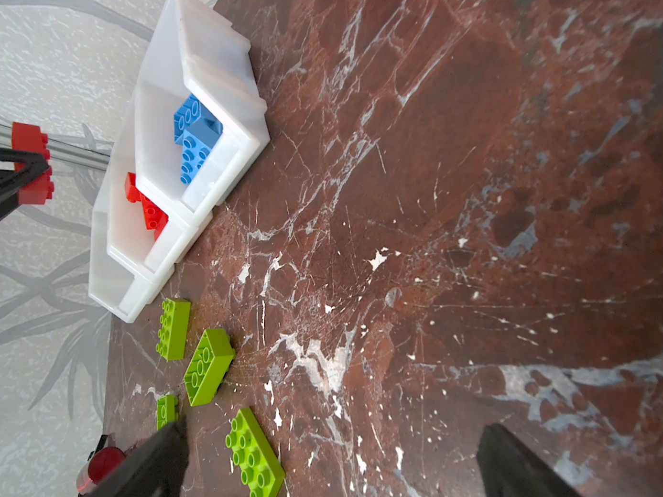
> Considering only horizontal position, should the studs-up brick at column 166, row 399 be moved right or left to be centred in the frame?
Right.
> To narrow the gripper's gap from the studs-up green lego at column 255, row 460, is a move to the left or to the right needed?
Left.
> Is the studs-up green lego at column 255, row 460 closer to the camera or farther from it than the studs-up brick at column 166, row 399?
Closer.
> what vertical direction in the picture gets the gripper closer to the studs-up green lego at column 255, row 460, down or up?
Down.
